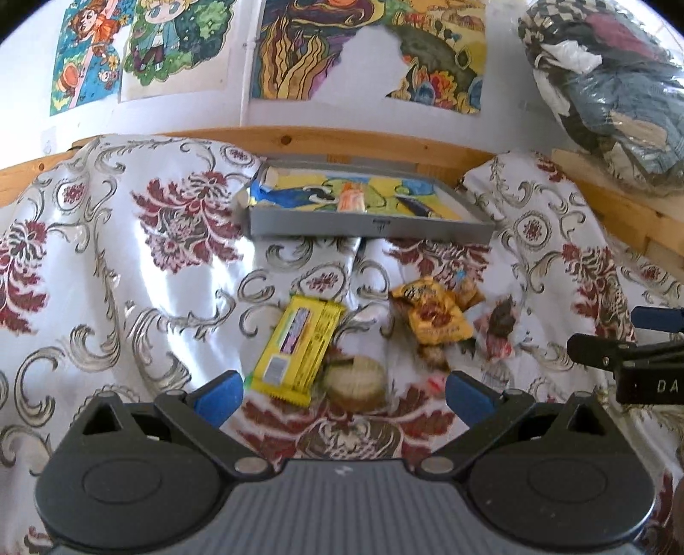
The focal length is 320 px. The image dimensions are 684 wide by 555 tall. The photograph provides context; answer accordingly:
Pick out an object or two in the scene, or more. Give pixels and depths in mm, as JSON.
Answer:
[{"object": "bed cover", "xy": [128, 273], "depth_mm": 242}, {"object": "yellow bar", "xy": [296, 347], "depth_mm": 273}]

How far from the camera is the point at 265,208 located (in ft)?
1.207

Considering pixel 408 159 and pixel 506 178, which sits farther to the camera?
pixel 408 159

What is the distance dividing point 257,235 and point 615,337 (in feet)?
1.532

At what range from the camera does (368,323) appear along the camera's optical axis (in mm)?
316

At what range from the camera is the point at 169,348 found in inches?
8.28

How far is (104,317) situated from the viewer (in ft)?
0.768

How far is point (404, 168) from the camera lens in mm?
612

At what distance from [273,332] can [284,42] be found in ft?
1.992

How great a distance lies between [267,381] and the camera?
252 millimetres

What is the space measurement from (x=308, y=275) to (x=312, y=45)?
52.4 cm

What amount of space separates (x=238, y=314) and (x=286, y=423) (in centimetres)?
13.0

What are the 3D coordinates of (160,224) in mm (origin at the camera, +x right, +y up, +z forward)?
(-219, 86, 323)

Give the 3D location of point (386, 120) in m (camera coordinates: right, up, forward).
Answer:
(0.092, 0.388, 0.616)

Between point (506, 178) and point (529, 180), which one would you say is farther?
point (506, 178)

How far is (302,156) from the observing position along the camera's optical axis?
0.570 metres

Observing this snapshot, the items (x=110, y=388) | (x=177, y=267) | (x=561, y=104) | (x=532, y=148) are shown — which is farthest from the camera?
(x=532, y=148)

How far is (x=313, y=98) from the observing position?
0.572m
